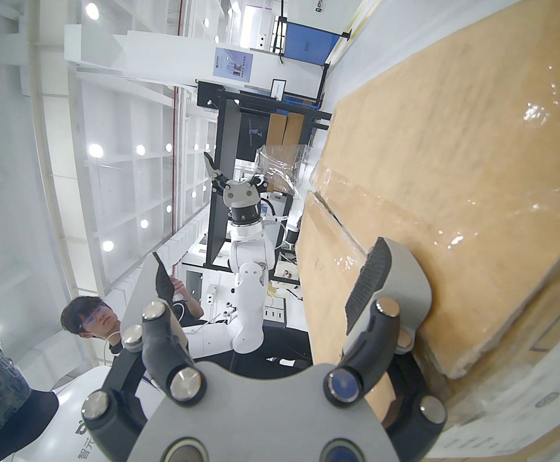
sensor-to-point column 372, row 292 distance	0.081 m
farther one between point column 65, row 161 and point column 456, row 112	Point column 65, row 161
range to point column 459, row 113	0.087 m
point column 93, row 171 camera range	3.440 m
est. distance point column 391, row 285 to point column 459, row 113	0.081 m
